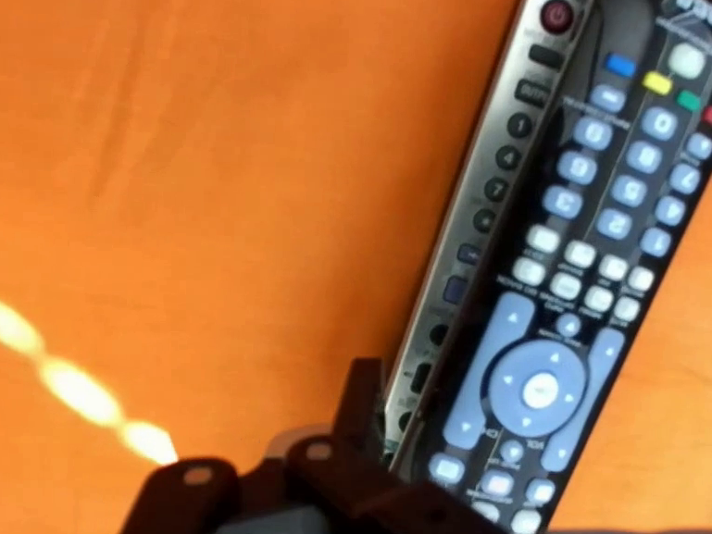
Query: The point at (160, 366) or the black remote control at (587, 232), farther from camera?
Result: point at (160, 366)
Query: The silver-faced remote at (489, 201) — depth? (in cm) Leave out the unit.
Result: 17.8
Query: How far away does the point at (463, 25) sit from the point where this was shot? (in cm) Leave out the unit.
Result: 17.2
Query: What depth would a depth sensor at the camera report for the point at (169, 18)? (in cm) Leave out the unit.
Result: 17.1
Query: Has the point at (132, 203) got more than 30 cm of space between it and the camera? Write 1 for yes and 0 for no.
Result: 0
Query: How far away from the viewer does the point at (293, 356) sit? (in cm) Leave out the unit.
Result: 20.0
